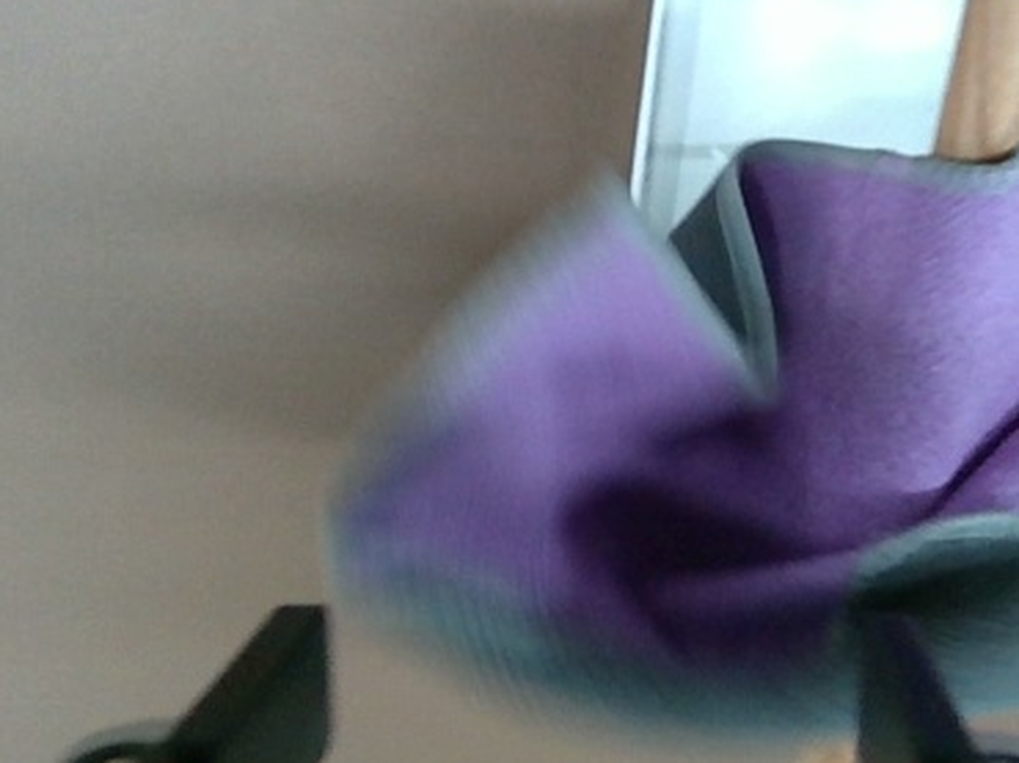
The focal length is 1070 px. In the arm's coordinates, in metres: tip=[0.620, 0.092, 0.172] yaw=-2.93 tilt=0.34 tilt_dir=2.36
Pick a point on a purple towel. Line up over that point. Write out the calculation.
Purple towel: pixel (670, 453)
Going straight down, the gripper lands at: (588, 643)
Gap right in the picture ≈ 0.020 m
Gap up in the picture ≈ 0.015 m
Picture right, in the arm's axes = (cos(yaw), sin(yaw)) = (cos(-2.93), sin(-2.93)) = (-0.978, -0.210)
Picture up, in the arm's axes = (-sin(yaw), cos(yaw)) = (0.210, -0.978)
Move = gap right × picture right + gap up × picture up = 0.020 × (-0.978, -0.210) + 0.015 × (0.210, -0.978) = (-0.016, -0.019) m
Target = tip + move = (0.620, 0.092) + (-0.016, -0.019) = (0.604, 0.073) m
Length of the move = √((-0.016)² + (-0.019)²) = 0.025 m
Already lined up (within 0.02 m)? 0.025 ≥ 0.02, so no
